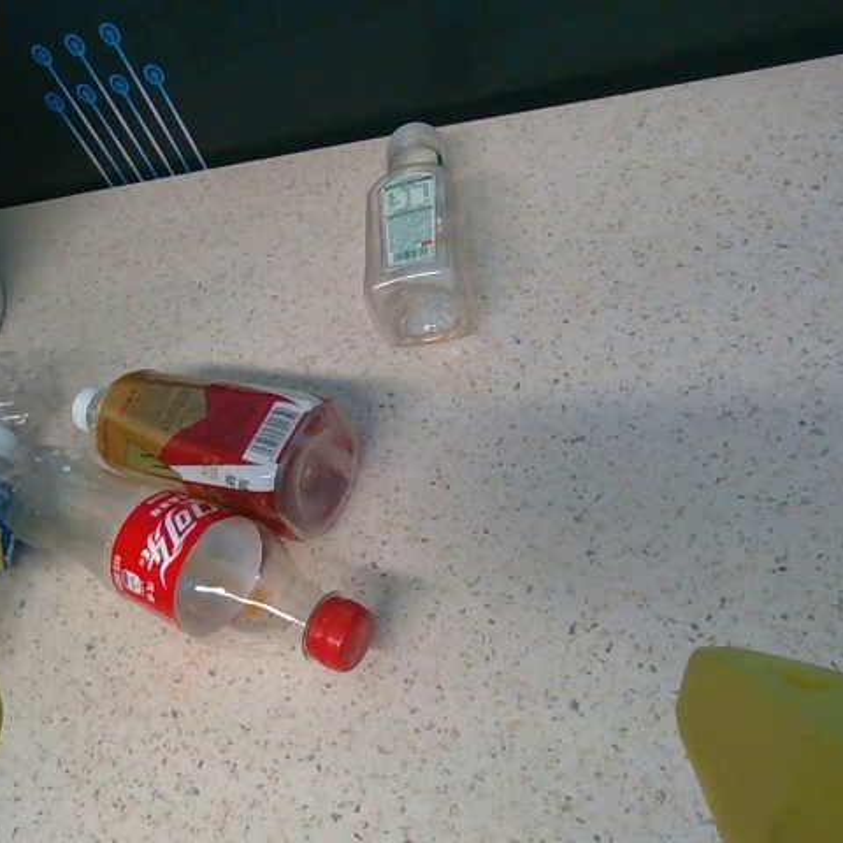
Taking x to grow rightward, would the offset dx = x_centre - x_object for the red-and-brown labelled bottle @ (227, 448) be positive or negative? Positive.
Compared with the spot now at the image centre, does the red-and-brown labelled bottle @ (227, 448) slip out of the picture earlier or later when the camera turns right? Earlier.
